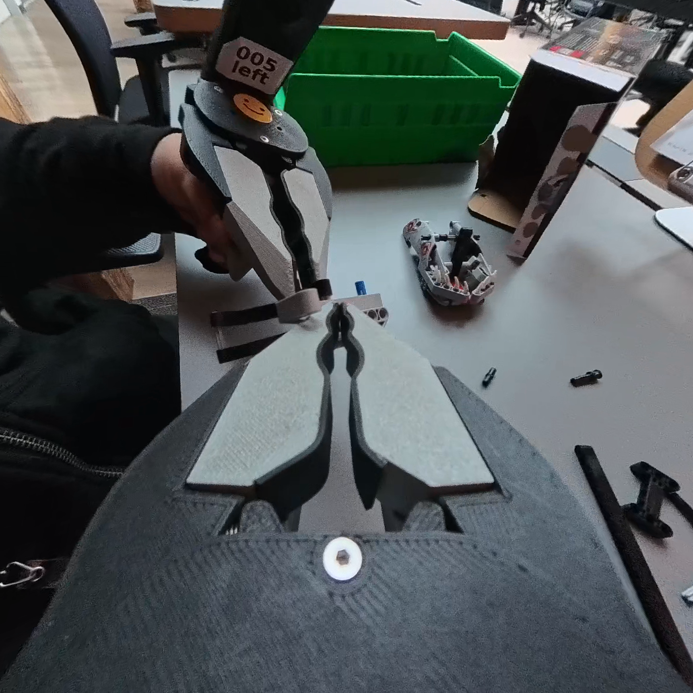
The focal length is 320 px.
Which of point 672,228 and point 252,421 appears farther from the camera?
point 672,228

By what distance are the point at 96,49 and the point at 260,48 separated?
1175 mm

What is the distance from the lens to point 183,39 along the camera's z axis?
82.2 cm

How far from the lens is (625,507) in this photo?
0.205 metres

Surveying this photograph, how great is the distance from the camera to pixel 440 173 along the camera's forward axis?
441mm

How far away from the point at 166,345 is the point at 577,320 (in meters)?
0.360

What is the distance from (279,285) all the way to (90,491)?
0.161m

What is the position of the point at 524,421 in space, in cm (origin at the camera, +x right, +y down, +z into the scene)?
(12.7, 5.3, 23.7)

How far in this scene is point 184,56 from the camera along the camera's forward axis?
1082 mm

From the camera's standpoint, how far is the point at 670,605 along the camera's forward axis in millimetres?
182

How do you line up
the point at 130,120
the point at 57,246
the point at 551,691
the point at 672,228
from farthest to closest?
the point at 130,120 → the point at 672,228 → the point at 57,246 → the point at 551,691

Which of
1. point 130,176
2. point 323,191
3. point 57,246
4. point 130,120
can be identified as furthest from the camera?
point 130,120

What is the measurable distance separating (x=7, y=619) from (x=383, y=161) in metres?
0.519

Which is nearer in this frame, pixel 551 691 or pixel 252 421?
pixel 551 691

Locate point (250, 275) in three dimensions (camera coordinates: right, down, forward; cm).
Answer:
(-9.2, -6.8, 30.1)

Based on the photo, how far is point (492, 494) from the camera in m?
0.065

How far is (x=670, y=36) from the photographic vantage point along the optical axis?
171.2 cm

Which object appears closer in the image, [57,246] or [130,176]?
[130,176]

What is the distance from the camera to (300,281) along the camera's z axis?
0.578 feet

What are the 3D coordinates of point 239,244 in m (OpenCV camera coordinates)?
(-0.058, -0.055, 0.169)

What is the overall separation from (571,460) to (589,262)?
0.780 ft

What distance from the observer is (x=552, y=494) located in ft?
0.213
